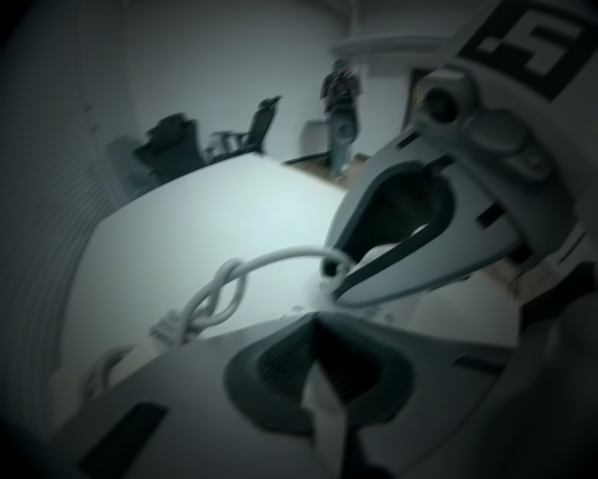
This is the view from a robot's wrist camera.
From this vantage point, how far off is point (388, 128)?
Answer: 209cm.
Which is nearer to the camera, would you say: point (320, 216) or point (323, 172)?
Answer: Point (320, 216).
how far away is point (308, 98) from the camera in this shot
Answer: 201cm.
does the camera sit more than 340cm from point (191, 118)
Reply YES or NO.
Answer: NO.
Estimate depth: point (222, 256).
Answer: 21cm.
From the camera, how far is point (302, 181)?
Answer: 36cm.
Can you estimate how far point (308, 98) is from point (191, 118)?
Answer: 178cm.
